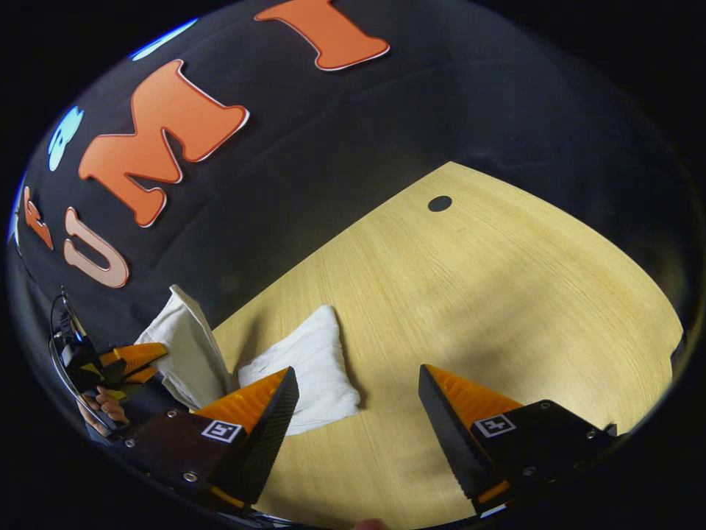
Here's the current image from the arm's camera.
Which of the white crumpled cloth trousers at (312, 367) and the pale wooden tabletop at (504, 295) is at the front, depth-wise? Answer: It looks like the pale wooden tabletop is nearer.
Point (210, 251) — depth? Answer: Roughly 54.5 cm from the viewpoint.
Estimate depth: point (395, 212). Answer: Point (395, 212) sits about 52.2 cm away.
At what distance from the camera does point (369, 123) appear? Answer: 42.9 cm, roughly.
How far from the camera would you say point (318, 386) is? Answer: It's roughly 31.1 cm from the lens.
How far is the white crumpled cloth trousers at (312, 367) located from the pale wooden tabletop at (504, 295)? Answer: approx 30.0 cm
